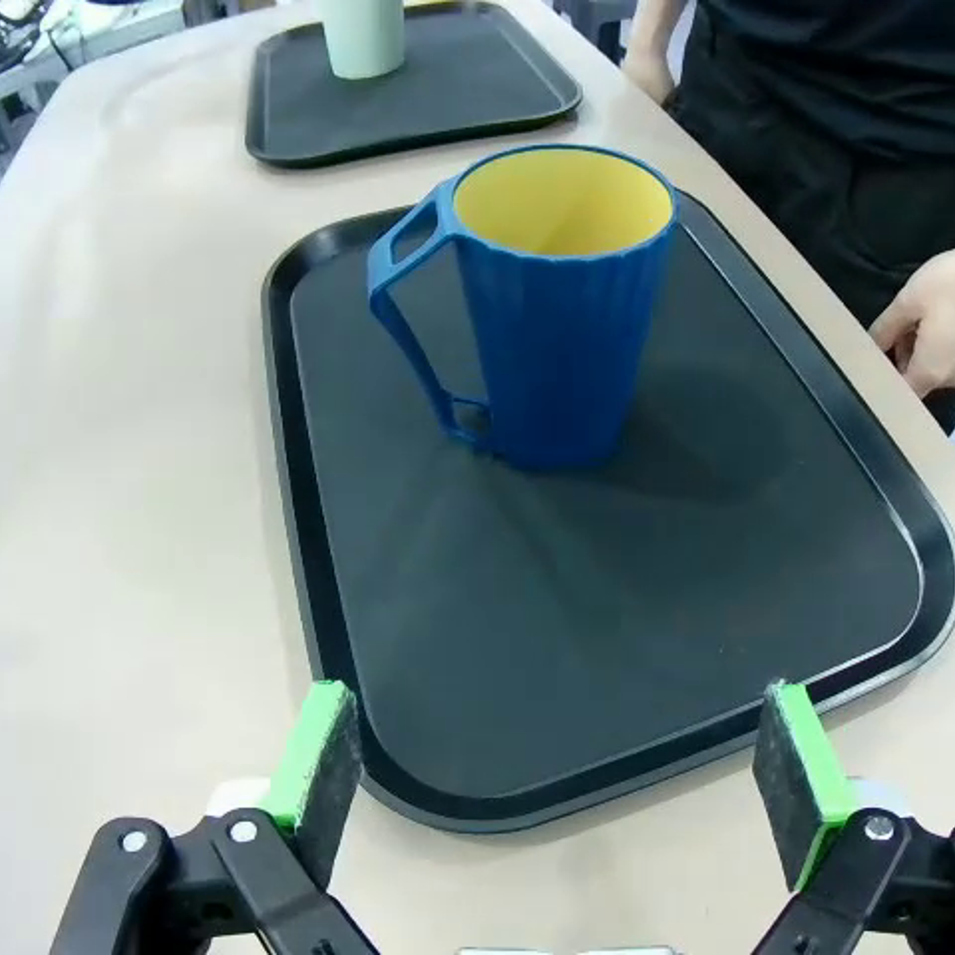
### Jaw opening for the blue mug at x=560, y=229?
10.4 centimetres

### Say the depth of the blue mug at x=560, y=229.
27.2 centimetres

